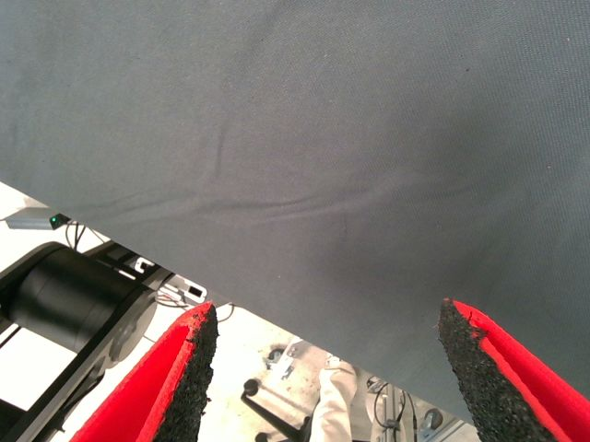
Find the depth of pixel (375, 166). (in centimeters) That's 17.4 centimeters.
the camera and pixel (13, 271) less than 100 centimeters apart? Yes.
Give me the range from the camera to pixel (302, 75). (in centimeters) Maybe 16.3 centimeters.
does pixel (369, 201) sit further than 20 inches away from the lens No.
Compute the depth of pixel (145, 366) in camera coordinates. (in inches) Depth: 2.8 inches.
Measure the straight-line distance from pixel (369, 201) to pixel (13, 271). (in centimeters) The distance is about 49.5 centimeters.
